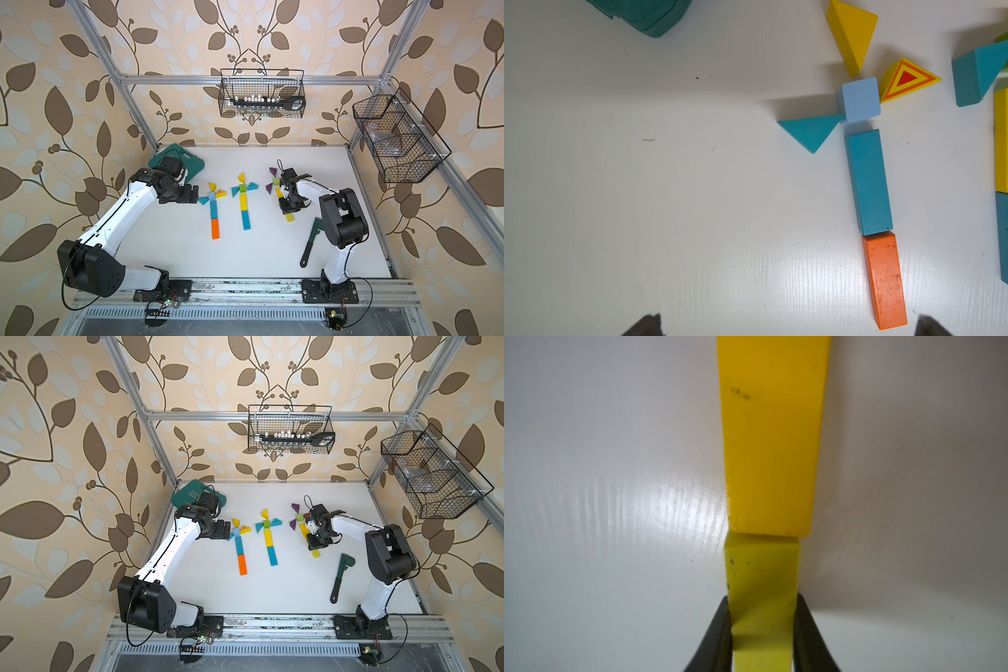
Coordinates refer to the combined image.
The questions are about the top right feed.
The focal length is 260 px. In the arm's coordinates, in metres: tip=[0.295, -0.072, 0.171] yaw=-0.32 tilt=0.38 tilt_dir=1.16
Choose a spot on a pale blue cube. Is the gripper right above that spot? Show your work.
Pale blue cube: at (859, 98)
Where the gripper would land: (782, 222)
Offset right in the image ≈ 0.064 m
Offset up in the image ≈ 0.106 m
Image right, in the arm's axes = (cos(yaw), sin(yaw)) = (cos(-0.32), sin(-0.32)) = (0.949, -0.315)
Image up, in the arm's axes = (-sin(yaw), cos(yaw)) = (0.315, 0.949)
Move = offset right × image right + offset up × image up = 0.064 × (0.949, -0.315) + 0.106 × (0.315, 0.949) = (0.094, 0.080) m
Goal = tip + move = (0.295, -0.072) + (0.094, 0.080) = (0.389, 0.008) m
Distance to move = √(0.094² + 0.080²) = 0.123 m
Lined up (within 0.02 m)? 0.123 ≥ 0.02, so no
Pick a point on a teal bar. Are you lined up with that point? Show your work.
Teal bar: at (868, 182)
Where the gripper would land: (782, 222)
Offset right in the image ≈ 0.079 m
Offset up in the image ≈ 0.038 m
Image right, in the arm's axes = (cos(yaw), sin(yaw)) = (cos(-0.32), sin(-0.32)) = (0.949, -0.315)
Image up, in the arm's axes = (-sin(yaw), cos(yaw)) = (0.315, 0.949)
Move = offset right × image right + offset up × image up = 0.079 × (0.949, -0.315) + 0.038 × (0.315, 0.949) = (0.087, 0.011) m
Goal = tip + move = (0.295, -0.072) + (0.087, 0.011) = (0.382, -0.061) m
Distance to move = √(0.087² + 0.011²) = 0.088 m
Lined up (within 0.02 m)? 0.088 ≥ 0.02, so no
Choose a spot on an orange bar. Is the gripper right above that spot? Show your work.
Orange bar: at (885, 279)
Where the gripper would land: (782, 222)
Offset right in the image ≈ 0.098 m
Offset up in the image ≈ -0.051 m
Image right, in the arm's axes = (cos(yaw), sin(yaw)) = (cos(-0.32), sin(-0.32)) = (0.949, -0.315)
Image up, in the arm's axes = (-sin(yaw), cos(yaw)) = (0.315, 0.949)
Move = offset right × image right + offset up × image up = 0.098 × (0.949, -0.315) + (-0.051) × (0.315, 0.949) = (0.077, -0.079) m
Goal = tip + move = (0.295, -0.072) + (0.077, -0.079) = (0.372, -0.151) m
Distance to move = √(0.077² + (-0.079)²) = 0.110 m
Lined up (within 0.02 m)? 0.110 ≥ 0.02, so no
